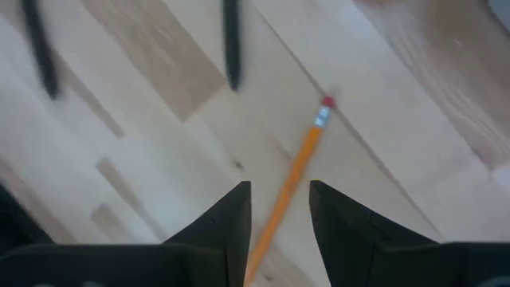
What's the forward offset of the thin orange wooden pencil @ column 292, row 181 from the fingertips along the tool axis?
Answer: The fingertips would come level with the thin orange wooden pencil @ column 292, row 181 after a forward move of 2.5 inches.
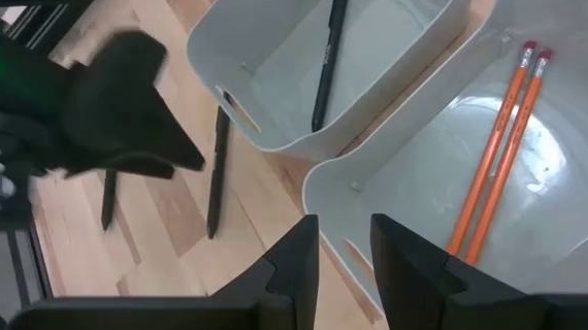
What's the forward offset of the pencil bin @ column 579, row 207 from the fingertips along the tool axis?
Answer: The fingertips would come level with the pencil bin @ column 579, row 207 after a forward move of 3.6 inches.
